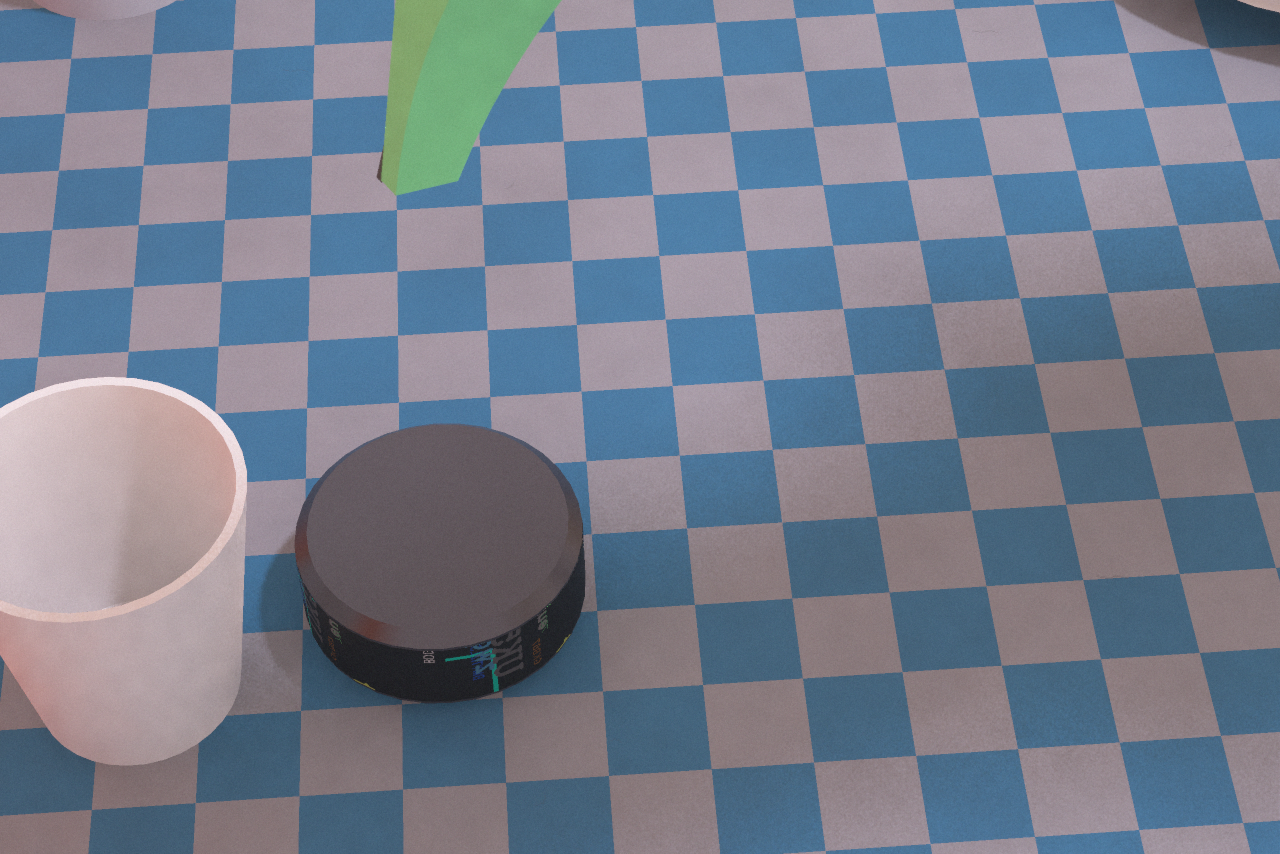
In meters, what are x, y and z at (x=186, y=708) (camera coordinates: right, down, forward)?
(-0.128, 0.080, 0.743)

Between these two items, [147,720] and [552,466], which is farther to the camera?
[552,466]

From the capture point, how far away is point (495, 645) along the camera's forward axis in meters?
0.75

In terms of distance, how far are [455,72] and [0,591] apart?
384 mm

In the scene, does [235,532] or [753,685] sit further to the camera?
[753,685]

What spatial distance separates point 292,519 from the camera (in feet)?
2.68

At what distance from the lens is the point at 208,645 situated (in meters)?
0.73

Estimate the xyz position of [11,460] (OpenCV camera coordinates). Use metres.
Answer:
(-0.177, 0.009, 0.741)

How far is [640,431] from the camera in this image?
84.0 cm

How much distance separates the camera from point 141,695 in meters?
0.72

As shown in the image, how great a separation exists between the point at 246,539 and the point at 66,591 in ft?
0.20

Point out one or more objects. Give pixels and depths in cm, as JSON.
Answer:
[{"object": "cup", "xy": [114, 538], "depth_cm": 77.6}]

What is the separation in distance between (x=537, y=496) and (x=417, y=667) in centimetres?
6.4

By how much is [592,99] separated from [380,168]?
520 millimetres

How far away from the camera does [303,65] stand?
0.96 metres

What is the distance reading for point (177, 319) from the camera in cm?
87.5

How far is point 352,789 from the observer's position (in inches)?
29.64

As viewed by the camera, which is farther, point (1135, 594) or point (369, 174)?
point (369, 174)
